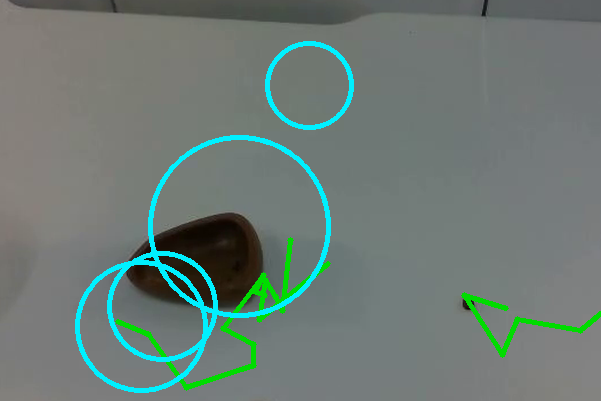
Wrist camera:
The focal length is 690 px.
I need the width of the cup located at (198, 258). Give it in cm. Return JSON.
{"result_cm": 6.1}
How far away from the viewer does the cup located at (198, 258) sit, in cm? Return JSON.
{"result_cm": 50.4}
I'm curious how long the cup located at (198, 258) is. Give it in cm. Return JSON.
{"result_cm": 9.3}
